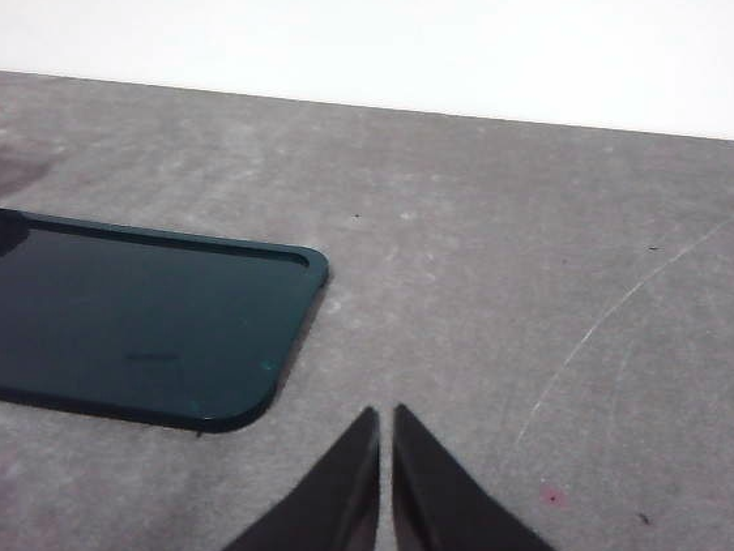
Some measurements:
The spot at [716, 128] sits deeper in the scene than the spot at [68, 405], by thirty-seven centimetres.
From the viewpoint of this photo, the spot at [196, 26] is seventy centimetres away.
The spot at [436, 60] has a depth from the camera of sixty-seven centimetres.
The scene depth at the spot at [203, 300] is thirty-five centimetres.
As far as I can tell, the spot at [523, 214] is forty-eight centimetres from the camera.
The depth of the spot at [161, 97] is seventy-one centimetres.
